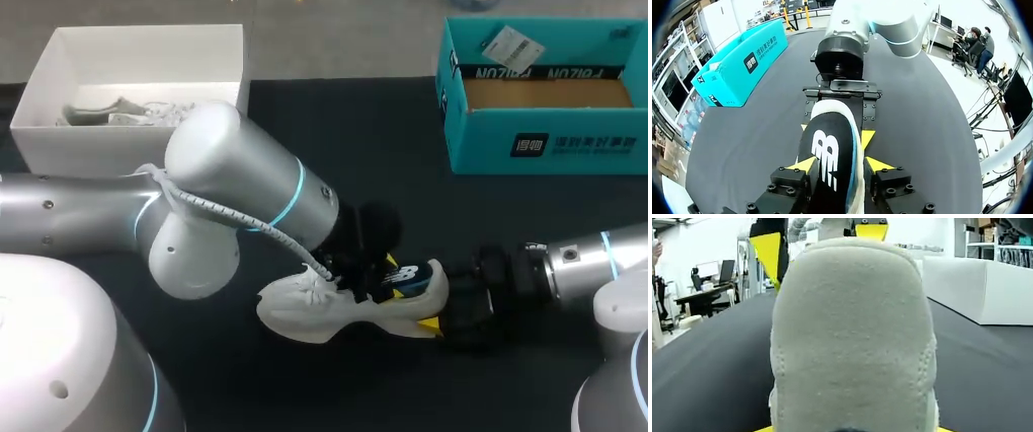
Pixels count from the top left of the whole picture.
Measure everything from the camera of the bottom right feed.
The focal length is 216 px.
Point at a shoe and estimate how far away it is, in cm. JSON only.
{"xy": [855, 333], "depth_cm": 6.8}
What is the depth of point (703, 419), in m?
0.153
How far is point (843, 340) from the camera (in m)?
0.068
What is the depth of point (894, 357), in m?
0.068
